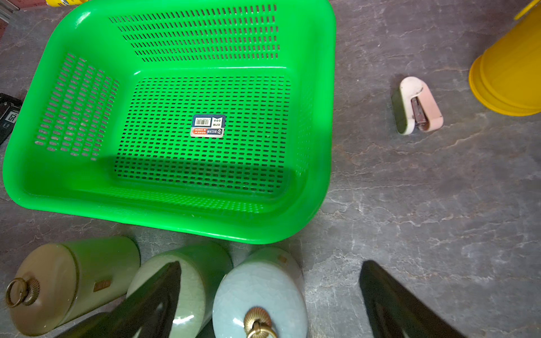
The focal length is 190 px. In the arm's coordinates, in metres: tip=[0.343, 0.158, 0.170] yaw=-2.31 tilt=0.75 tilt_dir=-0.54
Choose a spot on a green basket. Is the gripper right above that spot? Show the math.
Green basket: pixel (321, 117)
Where the gripper would land: (290, 242)
Error right in the picture ≈ 0.038 m
Error up in the picture ≈ 0.110 m
Picture right, in the arm's axes = (cos(yaw), sin(yaw)) = (cos(-2.31), sin(-2.31)) = (-0.674, -0.739)
Picture up, in the arm's axes = (-sin(yaw), cos(yaw)) = (0.739, -0.674)
Move = error right × picture right + error up × picture up = 0.038 × (-0.674, -0.739) + 0.110 × (0.739, -0.674) = (0.056, -0.102) m
Target = tip + move = (0.343, 0.158) + (0.056, -0.102) = (0.399, 0.056) m
Distance to move = √(0.056² + (-0.102)²) = 0.116 m
Lined up (within 0.02 m)? 0.116 ≥ 0.02, so no
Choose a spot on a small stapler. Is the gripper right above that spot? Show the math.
Small stapler: pixel (416, 104)
Where the gripper would land: (290, 242)
Error right in the picture ≈ 0.162 m
Error up in the picture ≈ 0.157 m
Picture right, in the arm's axes = (cos(yaw), sin(yaw)) = (cos(-2.31), sin(-2.31)) = (-0.674, -0.739)
Picture up, in the arm's axes = (-sin(yaw), cos(yaw)) = (0.739, -0.674)
Move = error right × picture right + error up × picture up = 0.162 × (-0.674, -0.739) + 0.157 × (0.739, -0.674) = (0.007, -0.226) m
Target = tip + move = (0.343, 0.158) + (0.007, -0.226) = (0.350, -0.068) m
Distance to move = √(0.007² + (-0.226)²) = 0.226 m
Lined up (within 0.02 m)? 0.226 ≥ 0.02, so no
